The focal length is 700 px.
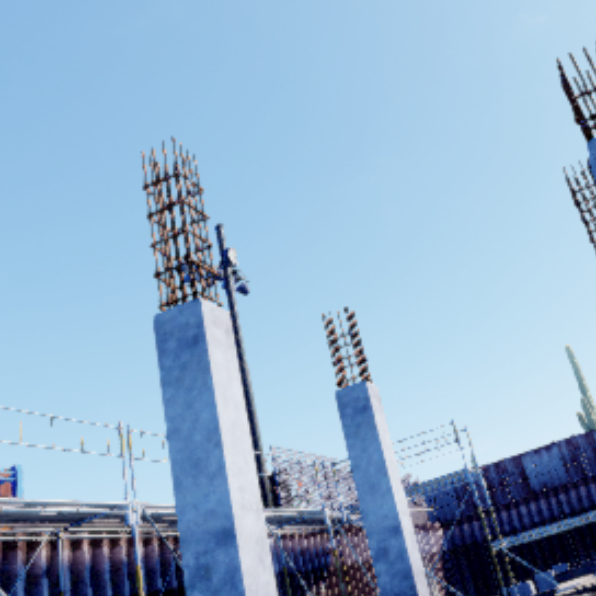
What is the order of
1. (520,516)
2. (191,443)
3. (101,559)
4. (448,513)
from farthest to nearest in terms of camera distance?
(448,513) > (520,516) > (101,559) > (191,443)

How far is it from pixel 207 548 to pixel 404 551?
502 centimetres

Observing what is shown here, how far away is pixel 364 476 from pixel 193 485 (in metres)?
5.02

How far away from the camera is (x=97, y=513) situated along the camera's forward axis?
12.9m

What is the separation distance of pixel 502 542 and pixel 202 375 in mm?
13325

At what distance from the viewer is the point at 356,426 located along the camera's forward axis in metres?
12.0

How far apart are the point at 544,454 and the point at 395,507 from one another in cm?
2733

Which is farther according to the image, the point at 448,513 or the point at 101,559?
the point at 448,513

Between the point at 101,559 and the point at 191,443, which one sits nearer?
the point at 191,443

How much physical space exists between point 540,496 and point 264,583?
2943 cm

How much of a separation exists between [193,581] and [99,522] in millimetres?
7290

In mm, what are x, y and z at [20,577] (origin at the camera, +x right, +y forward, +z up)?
(-4204, 12315, -4393)

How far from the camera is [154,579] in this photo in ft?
49.8

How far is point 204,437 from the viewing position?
7422 mm

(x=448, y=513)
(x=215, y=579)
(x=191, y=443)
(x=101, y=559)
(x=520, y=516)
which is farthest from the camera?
(x=448, y=513)

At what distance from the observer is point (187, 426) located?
7.56 metres

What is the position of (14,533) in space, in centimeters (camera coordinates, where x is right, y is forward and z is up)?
(-442, 1260, -379)

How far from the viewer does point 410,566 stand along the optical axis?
36.0 ft

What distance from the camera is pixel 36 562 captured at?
42.1 feet

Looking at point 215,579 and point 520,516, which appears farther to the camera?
point 520,516

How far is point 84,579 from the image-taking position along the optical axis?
13.6 meters

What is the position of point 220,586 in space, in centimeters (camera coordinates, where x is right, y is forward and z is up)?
(-64, 688, -266)

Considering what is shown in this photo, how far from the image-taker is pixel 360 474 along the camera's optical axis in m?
11.8
